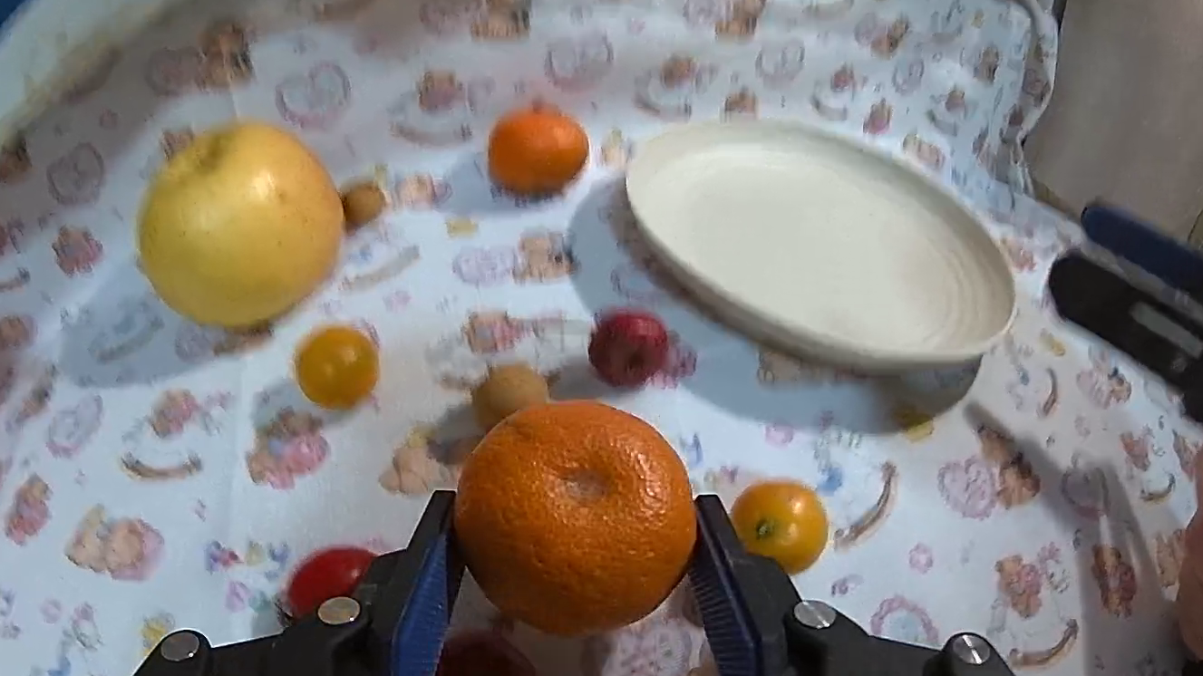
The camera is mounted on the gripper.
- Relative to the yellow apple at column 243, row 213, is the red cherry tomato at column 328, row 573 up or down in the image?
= down
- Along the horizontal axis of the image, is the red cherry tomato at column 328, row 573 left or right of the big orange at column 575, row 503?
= left
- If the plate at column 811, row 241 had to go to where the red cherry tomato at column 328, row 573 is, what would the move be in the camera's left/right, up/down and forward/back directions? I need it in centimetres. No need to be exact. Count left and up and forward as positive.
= 18, -11, -12
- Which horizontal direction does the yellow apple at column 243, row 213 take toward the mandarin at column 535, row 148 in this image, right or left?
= right
